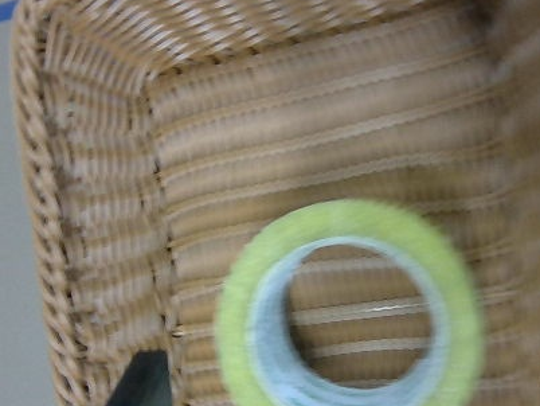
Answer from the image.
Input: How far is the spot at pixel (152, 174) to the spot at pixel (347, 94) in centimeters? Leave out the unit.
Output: 11.0
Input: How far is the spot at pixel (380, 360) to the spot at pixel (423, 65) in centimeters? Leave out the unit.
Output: 14.6
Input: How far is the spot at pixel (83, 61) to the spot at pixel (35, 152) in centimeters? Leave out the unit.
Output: 5.1
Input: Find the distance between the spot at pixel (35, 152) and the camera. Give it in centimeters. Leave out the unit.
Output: 27.6
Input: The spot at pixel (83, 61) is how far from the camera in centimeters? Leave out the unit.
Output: 29.6
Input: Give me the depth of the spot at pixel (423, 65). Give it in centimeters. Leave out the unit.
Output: 29.8
